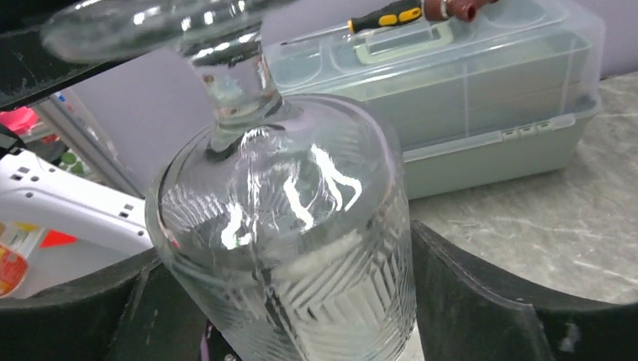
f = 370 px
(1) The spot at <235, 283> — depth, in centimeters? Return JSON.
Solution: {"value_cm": 9.7}
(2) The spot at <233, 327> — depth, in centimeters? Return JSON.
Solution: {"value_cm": 11.4}
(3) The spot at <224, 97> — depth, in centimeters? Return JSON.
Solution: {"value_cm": 9.3}
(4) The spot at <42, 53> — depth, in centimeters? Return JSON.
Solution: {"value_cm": 11.7}
